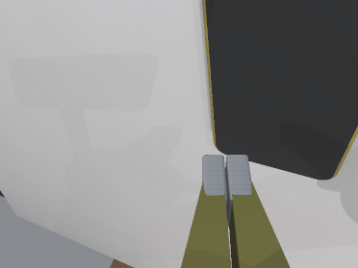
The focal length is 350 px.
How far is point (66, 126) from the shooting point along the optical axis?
0.954ft

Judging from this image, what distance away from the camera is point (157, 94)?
0.204 meters

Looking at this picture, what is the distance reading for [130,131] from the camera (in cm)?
25.6

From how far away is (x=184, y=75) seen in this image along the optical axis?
7.11 inches

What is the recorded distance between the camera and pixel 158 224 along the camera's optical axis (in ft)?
1.405

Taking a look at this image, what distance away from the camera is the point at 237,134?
0.629ft

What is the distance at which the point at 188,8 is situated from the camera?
14.3cm

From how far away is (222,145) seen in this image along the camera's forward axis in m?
0.207

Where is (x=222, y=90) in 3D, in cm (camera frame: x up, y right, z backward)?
(2.1, 2.1, -16.6)

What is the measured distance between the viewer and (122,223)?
487 millimetres
